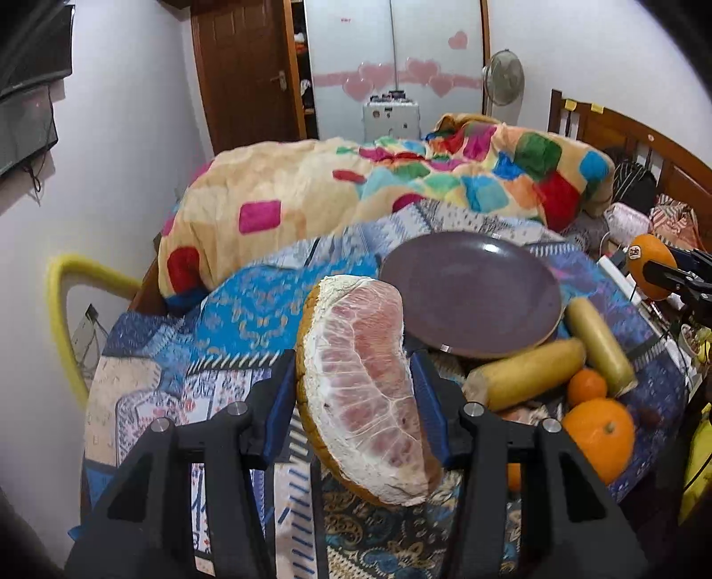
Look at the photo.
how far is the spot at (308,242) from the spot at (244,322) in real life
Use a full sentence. The direct distance between the spot at (244,322) and the spot at (308,242) works out to 9.3 inches.
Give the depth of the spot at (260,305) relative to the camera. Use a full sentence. The spot at (260,305) is at a depth of 11.3 inches.
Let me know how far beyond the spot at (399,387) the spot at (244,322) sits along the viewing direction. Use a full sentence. Compared with the spot at (399,387), the spot at (244,322) is farther from the lens by 6.4 inches.
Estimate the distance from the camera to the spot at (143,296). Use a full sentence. The z-distance from the camera to the spot at (143,296) is 18.2 inches.
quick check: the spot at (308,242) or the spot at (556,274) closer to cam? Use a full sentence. Weighing the spot at (308,242) against the spot at (556,274) for camera distance, the nearer is the spot at (556,274).
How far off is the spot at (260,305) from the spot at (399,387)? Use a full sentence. The estimated distance from the spot at (260,305) to the spot at (399,387) is 8.6 inches.
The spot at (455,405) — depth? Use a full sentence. The spot at (455,405) lies at roughly 3.1 inches from the camera.
